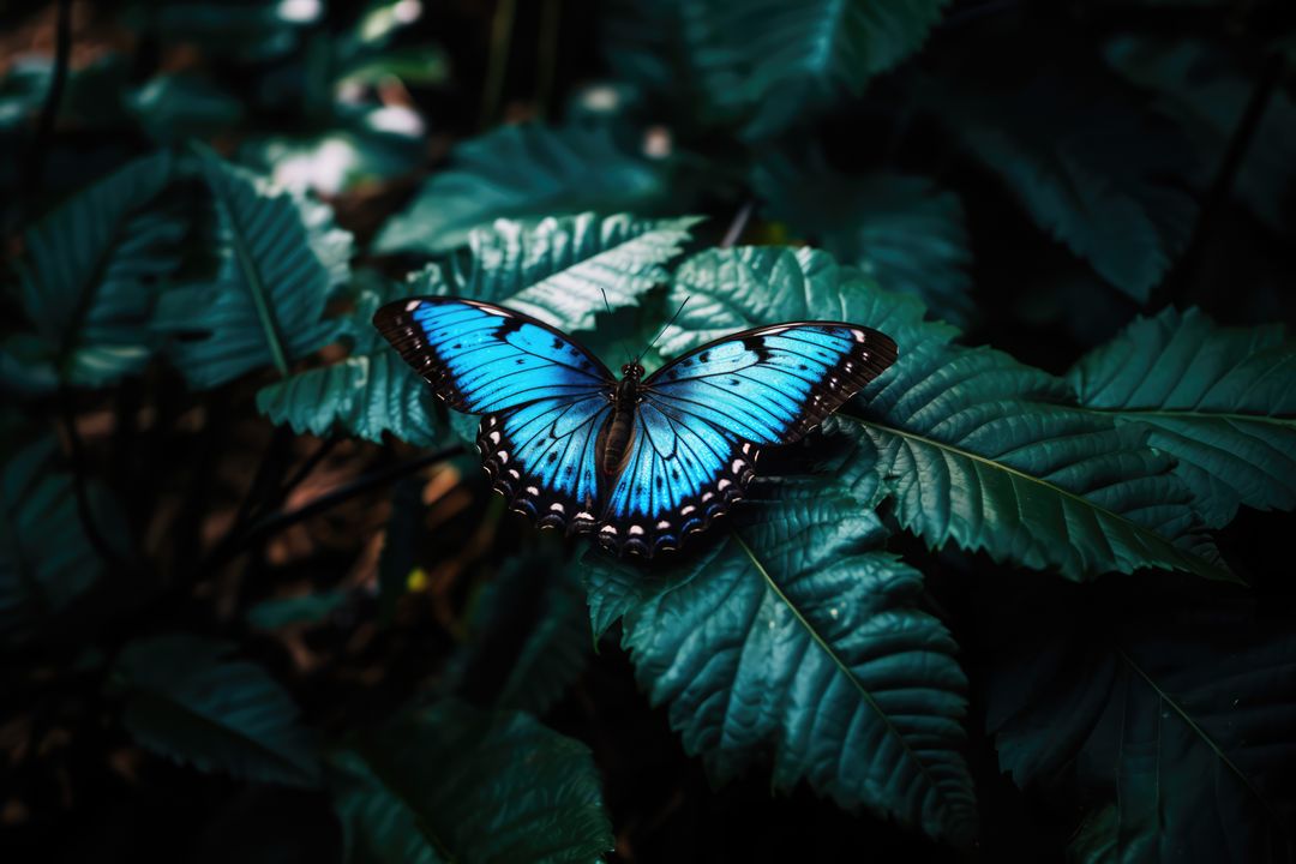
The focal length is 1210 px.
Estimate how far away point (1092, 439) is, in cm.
28.5
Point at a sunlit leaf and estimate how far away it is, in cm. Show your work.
Position in the image: (804, 657)
Edges: (589, 556), (975, 809)
Span in the image = √((975 - 589)² + (809 - 556)²) = 462 px
Real span ≈ 10.1 cm
Depth = focal length × real span / span in the image = 1210 × 10.1 / 462 = 26.5 cm
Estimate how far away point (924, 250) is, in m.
0.396
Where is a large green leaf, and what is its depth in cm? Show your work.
Position in the image: (966, 426)
Edges: (690, 259), (1227, 574)
Span in the image = √((1227 - 690)² + (574 - 259)²) = 623 px
Real span ≈ 14.8 cm
Depth = focal length × real span / span in the image = 1210 × 14.8 / 623 = 28.7 cm
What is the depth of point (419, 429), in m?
0.304
